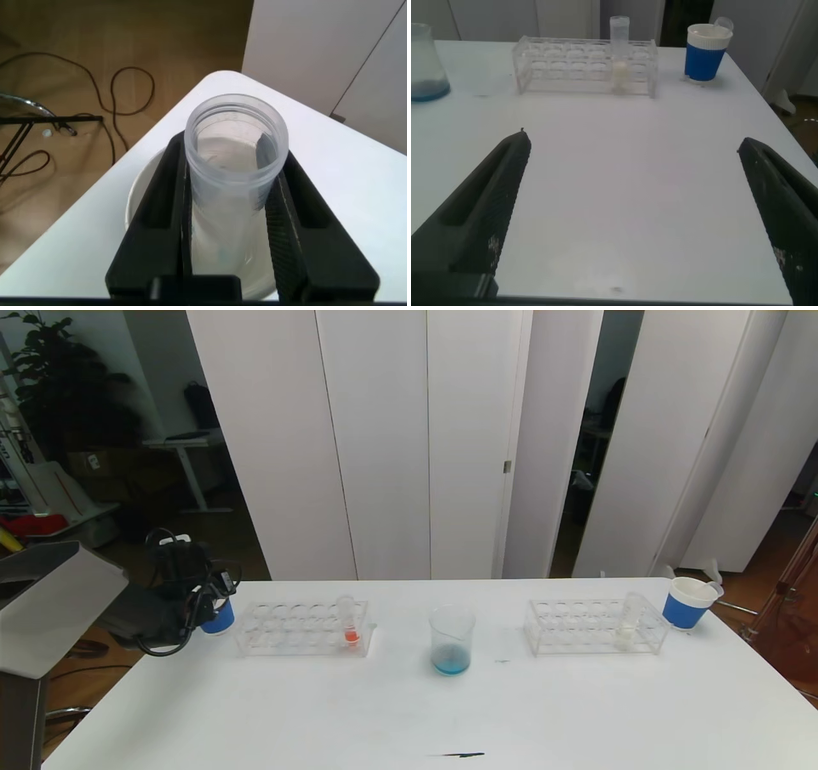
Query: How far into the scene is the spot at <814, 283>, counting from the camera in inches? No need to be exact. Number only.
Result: 3
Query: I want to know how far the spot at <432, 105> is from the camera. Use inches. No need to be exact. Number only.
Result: 18
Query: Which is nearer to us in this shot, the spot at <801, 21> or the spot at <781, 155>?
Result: spot at <781, 155>
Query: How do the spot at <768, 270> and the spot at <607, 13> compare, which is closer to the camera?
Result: spot at <768, 270>
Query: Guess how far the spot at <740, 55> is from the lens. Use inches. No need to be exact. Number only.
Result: 61
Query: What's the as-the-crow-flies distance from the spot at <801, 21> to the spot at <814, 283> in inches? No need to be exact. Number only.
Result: 68
